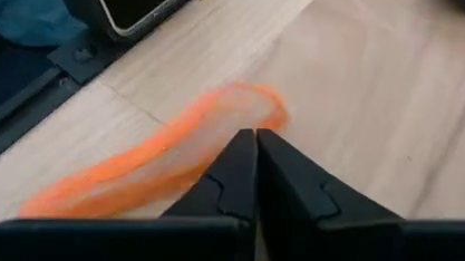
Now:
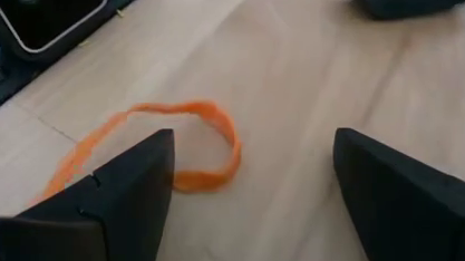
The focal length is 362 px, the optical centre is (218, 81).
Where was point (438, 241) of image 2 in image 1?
on the gripper
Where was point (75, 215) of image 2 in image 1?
on the gripper
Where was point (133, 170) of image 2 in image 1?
on the gripper
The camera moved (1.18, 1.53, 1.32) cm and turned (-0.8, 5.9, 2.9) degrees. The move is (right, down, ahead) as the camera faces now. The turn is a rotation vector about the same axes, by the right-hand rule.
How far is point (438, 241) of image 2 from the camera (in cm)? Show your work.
Same point in image 1: it moves with the camera, so can't triangulate
Estimated depth ≈ 6.3 cm
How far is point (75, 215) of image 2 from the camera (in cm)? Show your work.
Same point in image 1: it moves with the camera, so can't triangulate
Estimated depth ≈ 5.8 cm
